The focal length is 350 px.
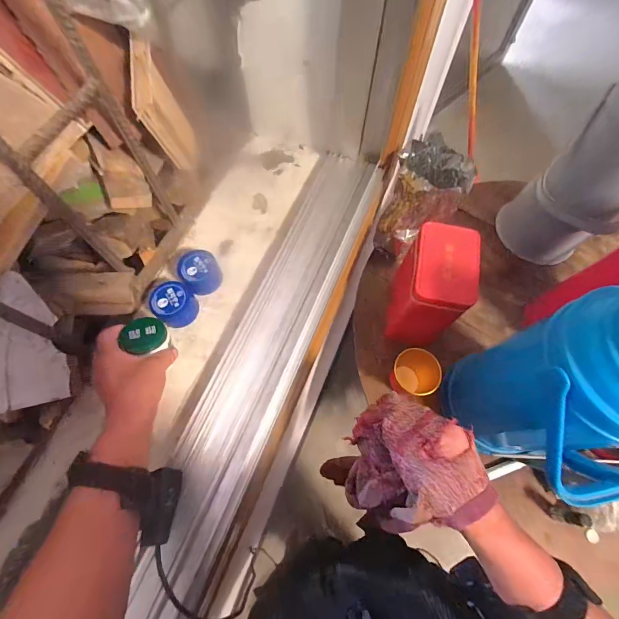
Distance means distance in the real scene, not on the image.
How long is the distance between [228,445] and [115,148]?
1.369 feet

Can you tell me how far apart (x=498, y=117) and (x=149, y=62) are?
2337 millimetres

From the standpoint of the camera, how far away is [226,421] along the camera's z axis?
45.8 cm

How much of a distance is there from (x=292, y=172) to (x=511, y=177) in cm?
215.5

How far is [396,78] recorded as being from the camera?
48.1 cm

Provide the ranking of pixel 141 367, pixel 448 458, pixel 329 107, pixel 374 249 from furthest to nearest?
pixel 374 249 → pixel 329 107 → pixel 141 367 → pixel 448 458

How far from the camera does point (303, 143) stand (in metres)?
0.669

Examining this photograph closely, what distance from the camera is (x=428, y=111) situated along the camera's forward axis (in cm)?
162.7

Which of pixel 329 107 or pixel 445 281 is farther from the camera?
pixel 329 107

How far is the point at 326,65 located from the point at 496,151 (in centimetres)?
219.6

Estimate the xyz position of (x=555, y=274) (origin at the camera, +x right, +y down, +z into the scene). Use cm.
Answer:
(56.9, -8.1, 79.8)

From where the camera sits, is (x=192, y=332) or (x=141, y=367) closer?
(x=141, y=367)

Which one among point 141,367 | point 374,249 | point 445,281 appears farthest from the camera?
point 374,249

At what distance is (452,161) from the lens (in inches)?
23.62

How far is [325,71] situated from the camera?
527 millimetres

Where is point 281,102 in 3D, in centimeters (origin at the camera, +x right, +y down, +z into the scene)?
(-5.1, -38.1, 63.4)

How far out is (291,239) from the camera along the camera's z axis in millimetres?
574

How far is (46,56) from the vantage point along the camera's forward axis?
15.83 inches

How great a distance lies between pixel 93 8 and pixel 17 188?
236 mm

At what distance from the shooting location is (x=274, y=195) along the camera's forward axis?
0.637 m

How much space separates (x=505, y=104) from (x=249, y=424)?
7.946 ft

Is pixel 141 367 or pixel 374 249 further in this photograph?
pixel 374 249

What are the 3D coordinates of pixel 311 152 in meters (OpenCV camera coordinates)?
(0.003, -0.304, 0.666)
